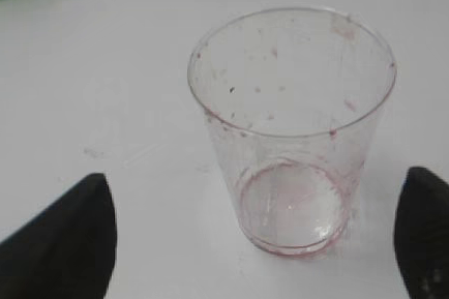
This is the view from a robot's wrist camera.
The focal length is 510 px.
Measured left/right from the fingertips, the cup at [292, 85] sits 1.8 centimetres to the right.
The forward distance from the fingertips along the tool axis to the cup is 11.4 centimetres.
